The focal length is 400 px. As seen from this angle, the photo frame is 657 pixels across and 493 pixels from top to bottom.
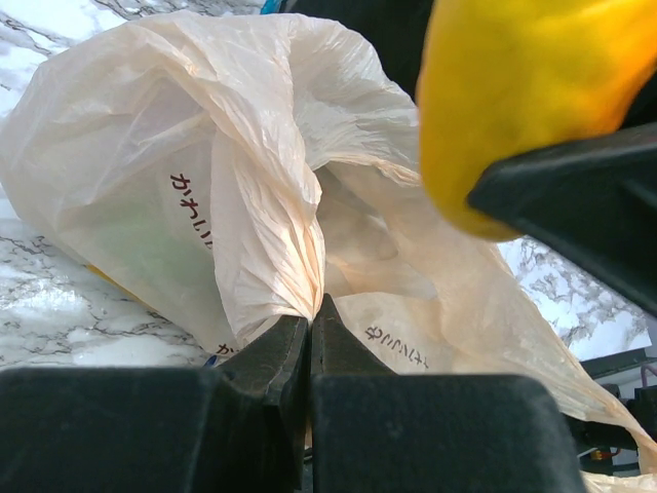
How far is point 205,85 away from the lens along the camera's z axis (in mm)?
135

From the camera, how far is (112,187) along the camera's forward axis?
207 millimetres

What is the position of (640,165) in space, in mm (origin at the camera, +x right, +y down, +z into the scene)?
(72, -20, 92)

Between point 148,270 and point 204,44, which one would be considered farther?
point 148,270

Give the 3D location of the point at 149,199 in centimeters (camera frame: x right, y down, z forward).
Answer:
(-9.8, -2.8, 21.4)

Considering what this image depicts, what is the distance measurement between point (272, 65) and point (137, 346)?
23.6 centimetres

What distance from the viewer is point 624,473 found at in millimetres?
577

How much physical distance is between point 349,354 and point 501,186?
5.6 cm

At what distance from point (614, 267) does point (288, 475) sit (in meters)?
0.103

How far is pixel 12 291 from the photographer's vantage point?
265 millimetres

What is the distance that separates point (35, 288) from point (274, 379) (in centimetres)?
27.8

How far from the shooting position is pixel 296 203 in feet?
0.440

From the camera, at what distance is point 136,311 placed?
30.1 centimetres

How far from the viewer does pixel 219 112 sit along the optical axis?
13.4 cm

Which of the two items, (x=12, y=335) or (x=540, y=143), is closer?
(x=540, y=143)

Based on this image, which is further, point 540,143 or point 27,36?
point 27,36

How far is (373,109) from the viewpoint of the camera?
0.769 feet

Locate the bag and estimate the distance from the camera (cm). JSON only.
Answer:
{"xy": [257, 205], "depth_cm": 13.4}
